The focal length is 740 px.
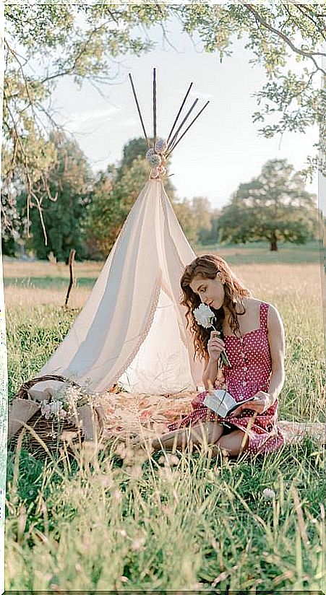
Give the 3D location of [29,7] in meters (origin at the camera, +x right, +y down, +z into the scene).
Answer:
(-0.79, -1.71, 4.35)

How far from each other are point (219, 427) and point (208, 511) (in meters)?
0.55

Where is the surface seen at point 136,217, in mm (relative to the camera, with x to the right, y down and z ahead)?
(-122, -375, 3459)

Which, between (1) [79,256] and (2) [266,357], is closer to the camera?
(2) [266,357]

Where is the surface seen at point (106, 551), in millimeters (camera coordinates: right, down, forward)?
(-158, 712, 2066)

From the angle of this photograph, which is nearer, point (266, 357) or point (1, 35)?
point (1, 35)

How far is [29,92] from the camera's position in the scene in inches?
207

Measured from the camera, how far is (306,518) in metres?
2.38

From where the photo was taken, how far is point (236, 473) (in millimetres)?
2658

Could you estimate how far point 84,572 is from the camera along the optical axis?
2.01m

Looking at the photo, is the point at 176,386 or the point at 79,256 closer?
the point at 176,386

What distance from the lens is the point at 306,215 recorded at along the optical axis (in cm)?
707

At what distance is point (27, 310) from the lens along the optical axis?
5531 millimetres

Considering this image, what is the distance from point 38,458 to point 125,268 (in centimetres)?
101

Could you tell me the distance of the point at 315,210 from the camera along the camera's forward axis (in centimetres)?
698

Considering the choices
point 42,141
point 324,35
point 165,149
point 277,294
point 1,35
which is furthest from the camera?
point 277,294

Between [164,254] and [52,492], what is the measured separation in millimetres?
1395

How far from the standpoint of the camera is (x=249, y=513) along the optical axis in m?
2.44

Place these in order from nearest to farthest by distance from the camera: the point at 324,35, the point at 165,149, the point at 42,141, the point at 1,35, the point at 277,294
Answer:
the point at 1,35 < the point at 324,35 < the point at 165,149 < the point at 42,141 < the point at 277,294

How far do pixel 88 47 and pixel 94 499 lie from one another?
13.2ft

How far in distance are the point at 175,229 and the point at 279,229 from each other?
380cm

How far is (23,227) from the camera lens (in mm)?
6887

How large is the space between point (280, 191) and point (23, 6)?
3469 millimetres
